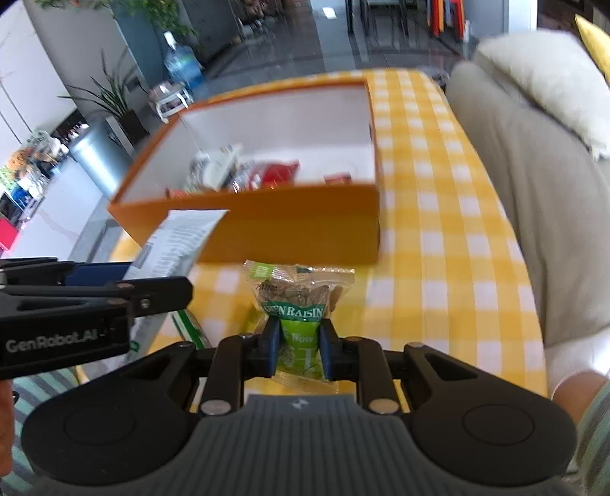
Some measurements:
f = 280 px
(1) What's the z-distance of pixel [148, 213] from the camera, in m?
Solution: 0.27
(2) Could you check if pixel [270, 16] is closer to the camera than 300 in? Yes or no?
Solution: yes
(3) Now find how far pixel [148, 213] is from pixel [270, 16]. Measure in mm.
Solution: 5241
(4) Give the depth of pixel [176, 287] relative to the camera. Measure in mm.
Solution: 127
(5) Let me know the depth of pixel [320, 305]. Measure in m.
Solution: 0.13
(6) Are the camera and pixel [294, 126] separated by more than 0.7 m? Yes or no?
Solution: no
